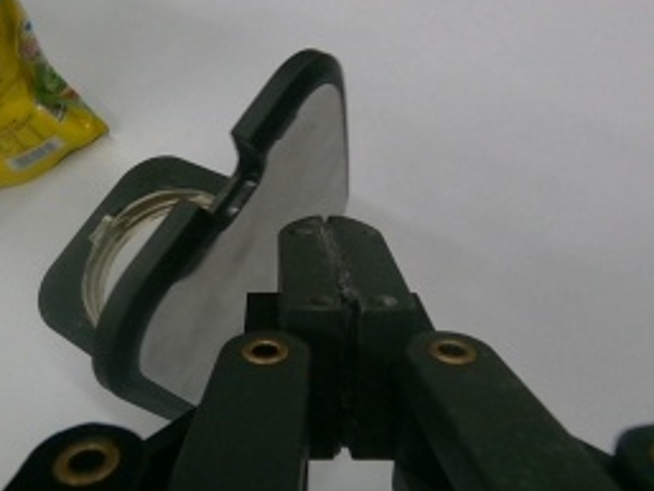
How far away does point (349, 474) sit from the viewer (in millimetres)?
212

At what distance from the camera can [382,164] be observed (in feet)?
0.92

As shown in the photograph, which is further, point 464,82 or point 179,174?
point 464,82

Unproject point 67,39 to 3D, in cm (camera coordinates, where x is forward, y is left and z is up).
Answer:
(38.7, 19.0, 15.1)

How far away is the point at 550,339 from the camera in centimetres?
22.3

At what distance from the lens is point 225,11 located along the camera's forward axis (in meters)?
0.36

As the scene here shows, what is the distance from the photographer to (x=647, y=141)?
0.26 meters

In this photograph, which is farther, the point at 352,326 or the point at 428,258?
the point at 428,258

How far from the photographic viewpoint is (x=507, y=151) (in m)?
0.27

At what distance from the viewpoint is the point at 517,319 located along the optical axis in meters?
0.23

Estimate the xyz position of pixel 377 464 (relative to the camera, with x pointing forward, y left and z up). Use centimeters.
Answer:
(21.2, -1.9, -8.3)

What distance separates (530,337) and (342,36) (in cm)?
20.5

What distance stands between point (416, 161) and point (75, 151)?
20.6 centimetres

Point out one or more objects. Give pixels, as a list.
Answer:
- raised lid (253,263)

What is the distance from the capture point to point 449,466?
0.06 metres

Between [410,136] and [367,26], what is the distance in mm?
90

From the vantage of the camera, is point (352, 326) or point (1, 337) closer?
point (352, 326)

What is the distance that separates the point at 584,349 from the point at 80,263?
187 millimetres
